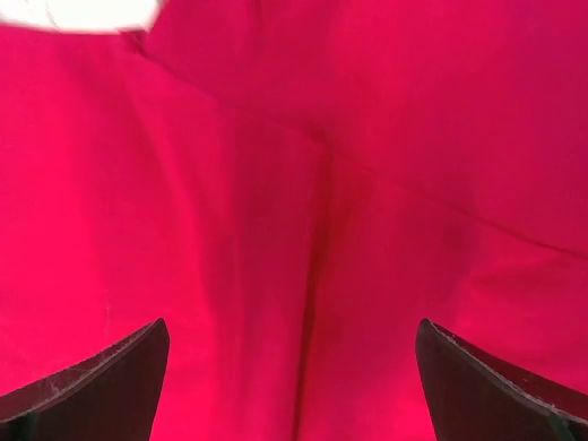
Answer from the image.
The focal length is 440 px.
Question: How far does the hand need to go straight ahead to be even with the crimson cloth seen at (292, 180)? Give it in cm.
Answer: 5.9

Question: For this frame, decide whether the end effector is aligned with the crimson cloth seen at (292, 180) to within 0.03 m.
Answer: yes

